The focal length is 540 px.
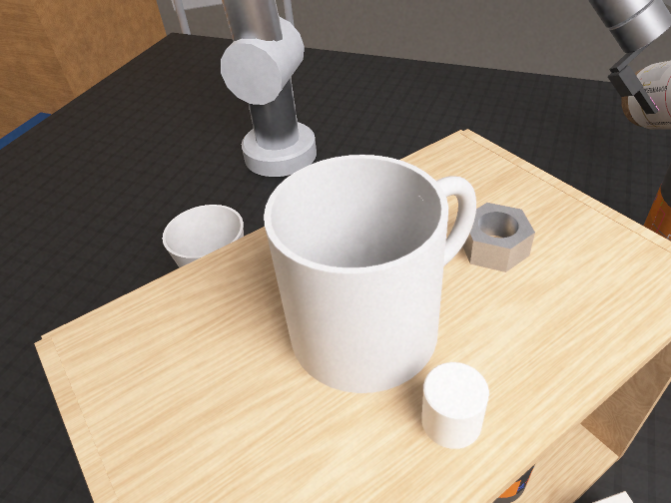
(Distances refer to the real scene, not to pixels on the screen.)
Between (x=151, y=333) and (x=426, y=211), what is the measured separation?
0.173 m

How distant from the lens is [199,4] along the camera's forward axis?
1915mm

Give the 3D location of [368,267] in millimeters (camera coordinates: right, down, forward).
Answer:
(13, 7, 216)

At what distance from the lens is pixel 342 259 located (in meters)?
0.320

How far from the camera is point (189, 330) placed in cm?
31.5

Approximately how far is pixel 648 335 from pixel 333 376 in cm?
17.2

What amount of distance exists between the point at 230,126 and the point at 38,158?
312 millimetres

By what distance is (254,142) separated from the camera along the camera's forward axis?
2.691ft

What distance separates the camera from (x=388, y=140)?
2.823 ft

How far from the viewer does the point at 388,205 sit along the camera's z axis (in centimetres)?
28.7

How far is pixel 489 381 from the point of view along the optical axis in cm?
27.4

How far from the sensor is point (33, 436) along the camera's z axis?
0.533m

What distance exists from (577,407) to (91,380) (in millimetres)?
253

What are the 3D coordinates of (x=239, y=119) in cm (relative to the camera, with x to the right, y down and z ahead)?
(-16.7, -23.0, 94.2)

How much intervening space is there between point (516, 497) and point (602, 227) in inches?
9.34

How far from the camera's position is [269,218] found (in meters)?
0.243

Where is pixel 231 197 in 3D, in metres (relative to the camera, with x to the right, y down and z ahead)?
(-0.150, -0.079, 0.784)
